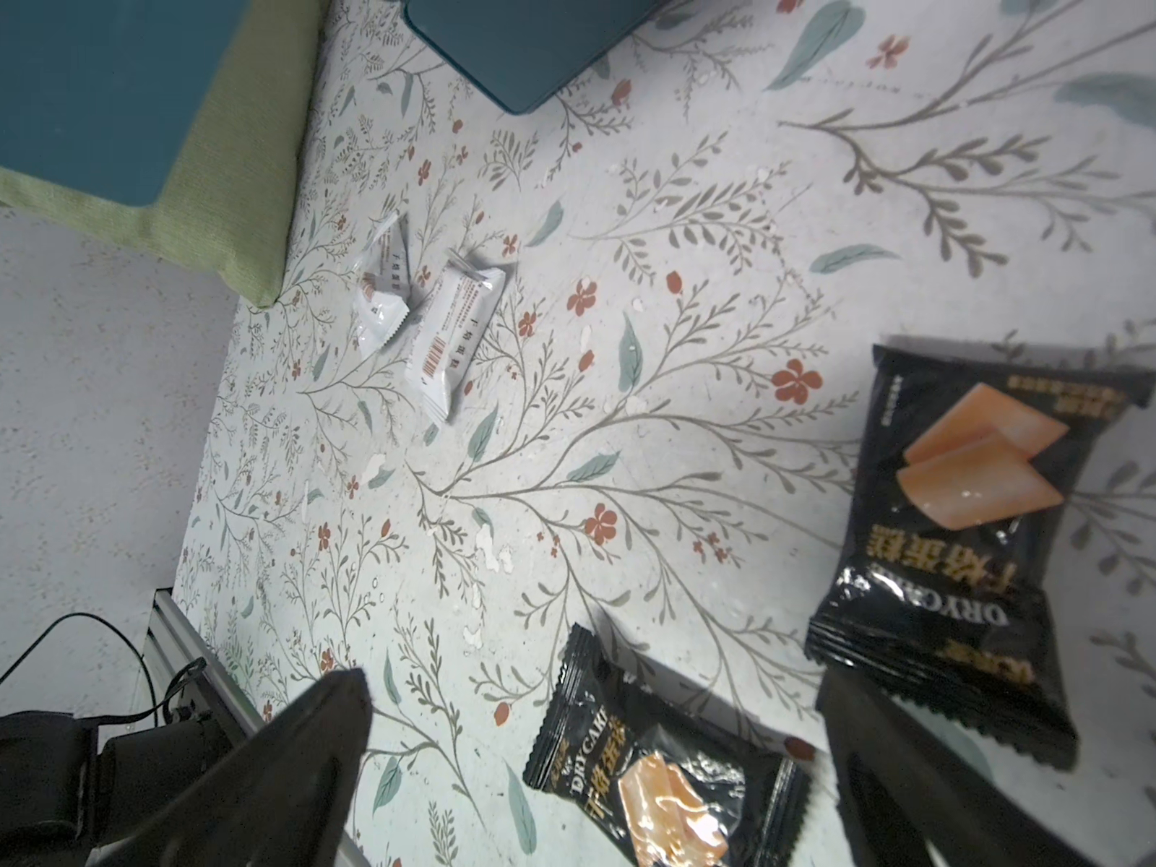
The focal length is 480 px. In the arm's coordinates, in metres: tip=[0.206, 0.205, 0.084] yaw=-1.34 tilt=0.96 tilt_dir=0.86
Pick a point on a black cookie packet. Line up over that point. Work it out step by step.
Black cookie packet: at (981, 435)
Going straight down, the gripper lands at: (752, 650)
Error right in the picture ≈ 0.066 m
Error up in the picture ≈ 0.052 m
Picture right, in the arm's axes = (cos(yaw), sin(yaw)) = (cos(-1.34), sin(-1.34)) = (0.229, -0.973)
Picture up, in the arm's axes = (-sin(yaw), cos(yaw)) = (0.973, 0.229)
Move = error right × picture right + error up × picture up = 0.066 × (0.229, -0.973) + 0.052 × (0.973, 0.229) = (0.066, -0.052) m
New position = tip + move = (0.206, 0.205) + (0.066, -0.052) = (0.272, 0.153) m
Length of the move = √(0.066² + (-0.052)²) = 0.084 m
Lined up already (within 0.02 m)? 0.084 ≥ 0.02, so no
